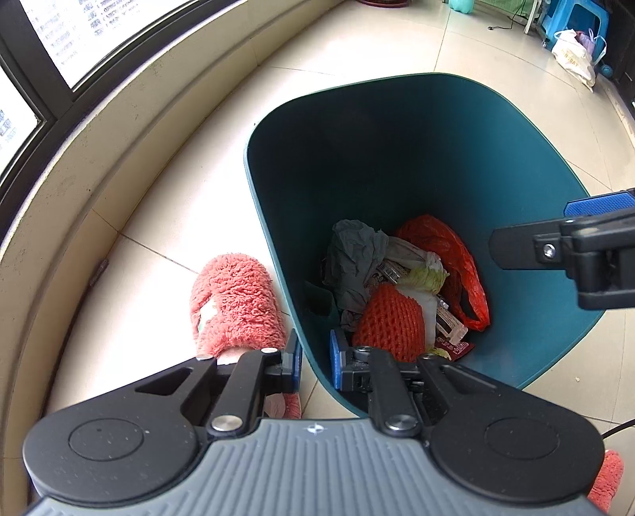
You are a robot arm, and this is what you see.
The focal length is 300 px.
<question>What depth would a depth sensor at the camera report for the fluffy pink slipper at (x=234, y=302)? Don't guess: give 'skip' if it isn't shown.</question>
<answer>Its depth is about 33.3 centimetres.</answer>
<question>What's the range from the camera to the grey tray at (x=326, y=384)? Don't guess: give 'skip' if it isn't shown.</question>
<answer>skip</answer>
